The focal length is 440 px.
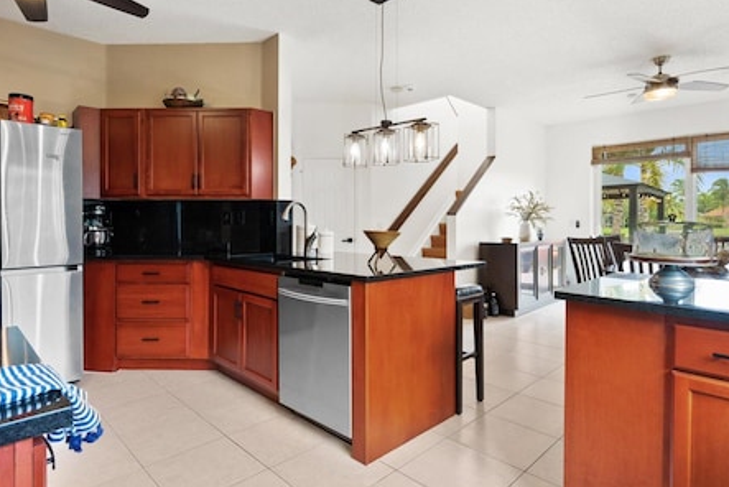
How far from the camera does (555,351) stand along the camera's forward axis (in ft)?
13.3

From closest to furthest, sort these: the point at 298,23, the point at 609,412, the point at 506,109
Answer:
the point at 609,412 → the point at 298,23 → the point at 506,109

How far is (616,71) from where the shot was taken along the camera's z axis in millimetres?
4608

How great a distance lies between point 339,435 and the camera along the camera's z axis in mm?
2425

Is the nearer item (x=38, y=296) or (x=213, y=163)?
(x=38, y=296)

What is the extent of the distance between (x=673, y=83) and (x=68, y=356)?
553cm

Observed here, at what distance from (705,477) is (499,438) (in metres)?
1.14

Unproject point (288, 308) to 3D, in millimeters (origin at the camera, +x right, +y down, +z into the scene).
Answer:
(-453, 378, 2612)

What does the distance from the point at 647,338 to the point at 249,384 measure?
96.1 inches

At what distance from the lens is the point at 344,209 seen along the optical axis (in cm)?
620

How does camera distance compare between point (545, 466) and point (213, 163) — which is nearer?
point (545, 466)

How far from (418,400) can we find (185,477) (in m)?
1.24

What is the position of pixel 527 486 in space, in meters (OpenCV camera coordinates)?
(0.73, 1.10, 2.08)

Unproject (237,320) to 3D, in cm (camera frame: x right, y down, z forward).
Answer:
(-89, 53, 309)

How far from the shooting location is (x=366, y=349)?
2202mm

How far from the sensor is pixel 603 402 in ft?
5.54

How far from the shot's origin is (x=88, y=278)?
131 inches

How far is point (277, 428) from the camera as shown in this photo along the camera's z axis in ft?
8.45

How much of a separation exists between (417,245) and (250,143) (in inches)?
139

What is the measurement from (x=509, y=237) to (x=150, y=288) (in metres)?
4.67

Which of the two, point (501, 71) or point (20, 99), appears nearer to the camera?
point (20, 99)

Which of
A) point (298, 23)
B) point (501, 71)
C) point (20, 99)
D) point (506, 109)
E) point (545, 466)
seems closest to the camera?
point (545, 466)

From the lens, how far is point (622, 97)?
561 cm
